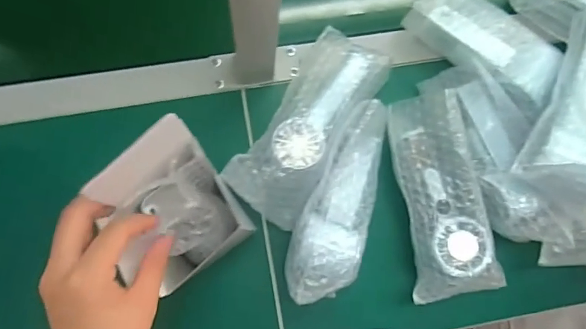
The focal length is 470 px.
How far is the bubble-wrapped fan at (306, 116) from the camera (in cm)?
48.4
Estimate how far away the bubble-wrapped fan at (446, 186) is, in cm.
45.4
